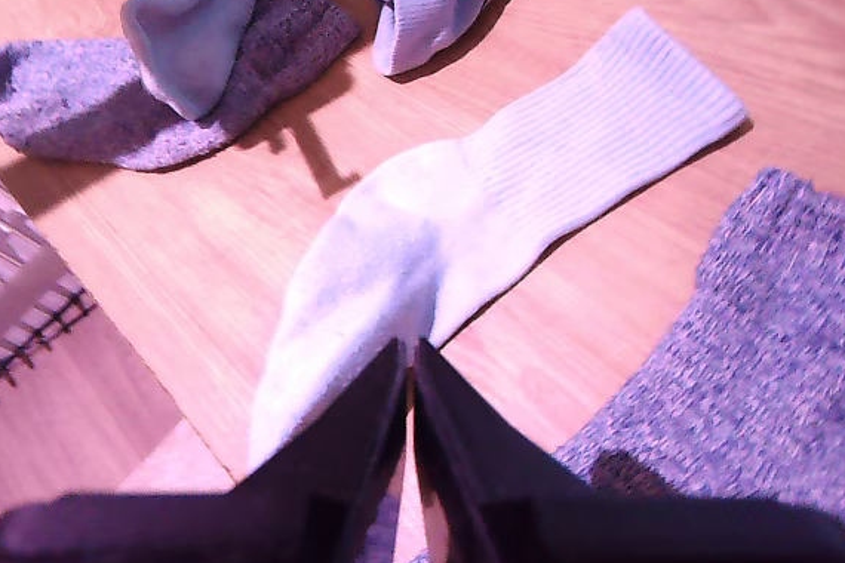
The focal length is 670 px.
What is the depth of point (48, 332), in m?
1.34
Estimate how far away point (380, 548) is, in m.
0.10
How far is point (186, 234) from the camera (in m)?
0.32
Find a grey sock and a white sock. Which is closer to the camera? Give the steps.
Grey sock: at (67, 100), depth ≈ 38.3 cm
White sock: at (452, 218), depth ≈ 27.2 cm
Depths: 27.2 < 38.3
Answer: white sock
